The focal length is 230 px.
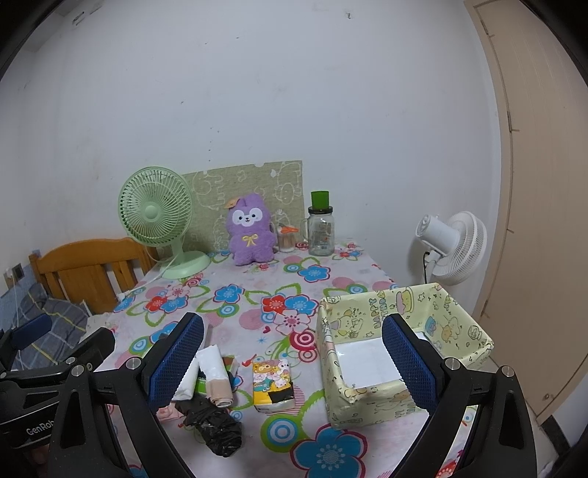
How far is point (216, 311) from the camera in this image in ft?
1.459

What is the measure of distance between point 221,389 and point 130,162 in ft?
2.589

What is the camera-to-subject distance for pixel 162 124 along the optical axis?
586 millimetres

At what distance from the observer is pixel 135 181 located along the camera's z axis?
0.443m

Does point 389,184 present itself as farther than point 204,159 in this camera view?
Yes

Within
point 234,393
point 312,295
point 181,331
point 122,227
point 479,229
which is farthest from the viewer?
point 122,227

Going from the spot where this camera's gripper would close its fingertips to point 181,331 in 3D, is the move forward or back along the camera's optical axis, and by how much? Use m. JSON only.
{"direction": "back", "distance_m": 0.042}

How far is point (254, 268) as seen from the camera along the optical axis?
631 millimetres

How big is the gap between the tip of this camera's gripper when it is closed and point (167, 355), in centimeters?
7.6

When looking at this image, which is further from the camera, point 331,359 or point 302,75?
point 302,75

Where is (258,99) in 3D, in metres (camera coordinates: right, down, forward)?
(-0.108, -0.490, 0.605)

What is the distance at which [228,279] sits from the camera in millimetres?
576

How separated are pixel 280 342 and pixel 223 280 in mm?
278

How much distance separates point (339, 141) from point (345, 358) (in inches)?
25.79

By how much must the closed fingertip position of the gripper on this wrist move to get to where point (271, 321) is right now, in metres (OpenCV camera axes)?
(-0.039, 0.095, 0.282)

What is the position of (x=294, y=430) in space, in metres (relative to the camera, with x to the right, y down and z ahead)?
(0.003, 0.212, 0.208)

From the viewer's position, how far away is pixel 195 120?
0.602m

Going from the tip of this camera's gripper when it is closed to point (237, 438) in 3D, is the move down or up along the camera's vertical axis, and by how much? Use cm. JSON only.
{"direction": "down", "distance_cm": 16.4}

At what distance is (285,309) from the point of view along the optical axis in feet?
1.456

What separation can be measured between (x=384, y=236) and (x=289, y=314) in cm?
56.9

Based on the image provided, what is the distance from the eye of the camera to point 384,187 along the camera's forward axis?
756 mm

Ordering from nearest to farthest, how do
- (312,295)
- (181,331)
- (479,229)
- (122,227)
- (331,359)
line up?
(181,331), (331,359), (312,295), (479,229), (122,227)

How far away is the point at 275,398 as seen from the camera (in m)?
0.233

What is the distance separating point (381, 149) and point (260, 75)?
0.489 meters

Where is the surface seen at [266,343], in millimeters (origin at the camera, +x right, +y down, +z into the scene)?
(-43, 154, 358)

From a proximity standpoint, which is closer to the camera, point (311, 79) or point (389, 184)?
point (311, 79)

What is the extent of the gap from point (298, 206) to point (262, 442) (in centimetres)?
67.8
